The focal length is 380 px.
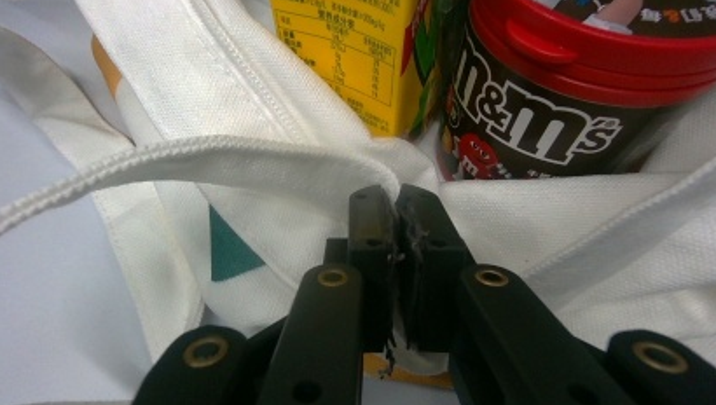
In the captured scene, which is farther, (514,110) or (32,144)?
(32,144)

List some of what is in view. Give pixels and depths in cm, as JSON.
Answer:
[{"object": "tub", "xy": [559, 98], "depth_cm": 8.8}]

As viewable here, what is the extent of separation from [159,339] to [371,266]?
0.079 meters

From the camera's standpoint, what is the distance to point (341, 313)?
0.202 feet

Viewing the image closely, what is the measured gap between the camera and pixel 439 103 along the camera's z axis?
14.4 centimetres

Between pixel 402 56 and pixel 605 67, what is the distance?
47mm

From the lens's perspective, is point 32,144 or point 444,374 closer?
point 444,374

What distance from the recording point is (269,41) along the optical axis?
0.324 ft

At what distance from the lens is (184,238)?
12.2 cm

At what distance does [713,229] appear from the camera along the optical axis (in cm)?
7.9

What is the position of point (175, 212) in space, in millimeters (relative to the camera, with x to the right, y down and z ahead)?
(-59, 3, 121)

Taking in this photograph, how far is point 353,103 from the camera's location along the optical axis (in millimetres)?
123

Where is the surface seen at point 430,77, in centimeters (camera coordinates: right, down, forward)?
(2.4, -4.1, 12.5)

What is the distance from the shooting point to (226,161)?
0.078 metres

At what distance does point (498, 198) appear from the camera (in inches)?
3.96

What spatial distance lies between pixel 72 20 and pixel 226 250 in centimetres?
19.1

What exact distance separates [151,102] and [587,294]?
4.54 inches

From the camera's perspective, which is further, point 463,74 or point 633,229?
point 463,74
